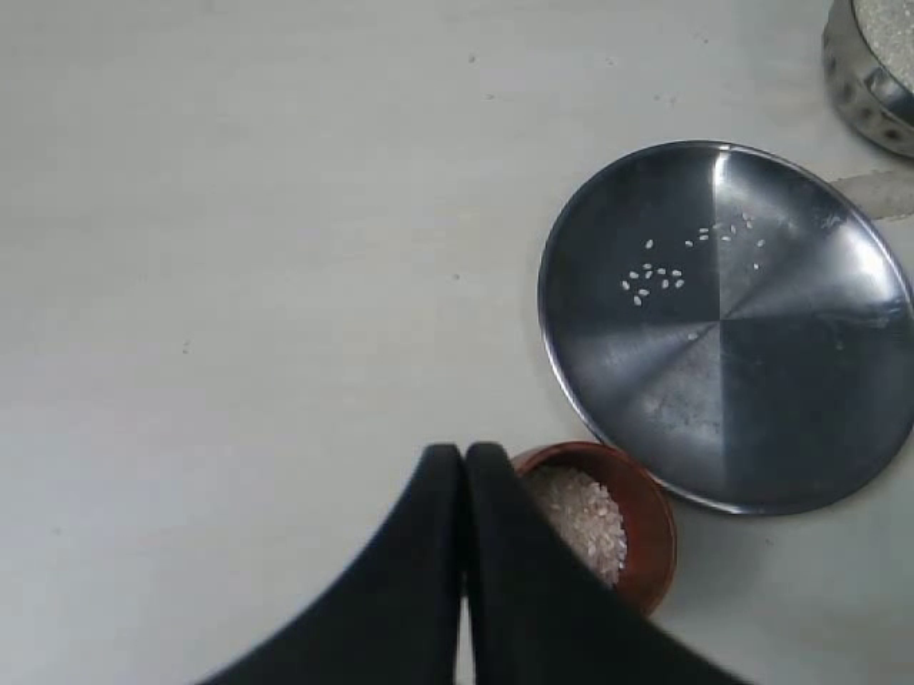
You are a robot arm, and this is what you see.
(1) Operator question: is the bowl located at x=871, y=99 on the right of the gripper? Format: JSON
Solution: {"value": true}
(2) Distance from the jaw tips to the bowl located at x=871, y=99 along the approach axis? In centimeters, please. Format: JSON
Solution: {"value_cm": 30.0}
